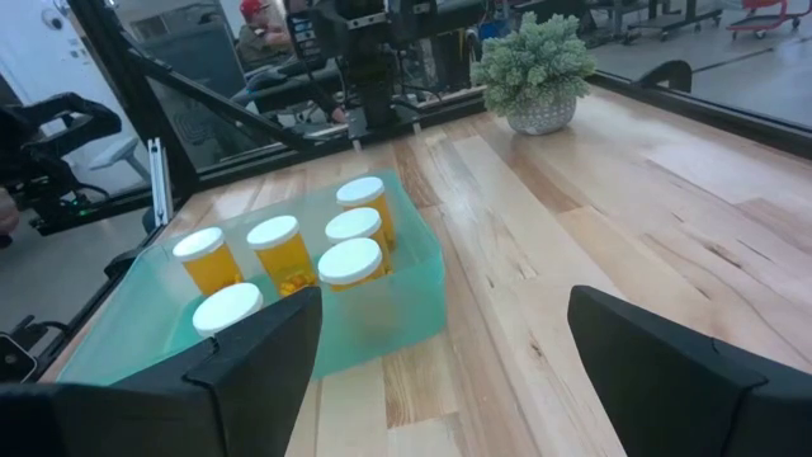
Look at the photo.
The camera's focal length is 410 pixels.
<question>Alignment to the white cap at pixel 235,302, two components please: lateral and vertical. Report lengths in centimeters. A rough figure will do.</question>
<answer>left 12 cm, then down 8 cm</answer>
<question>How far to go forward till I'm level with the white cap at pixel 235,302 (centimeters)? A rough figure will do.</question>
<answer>14 cm</answer>
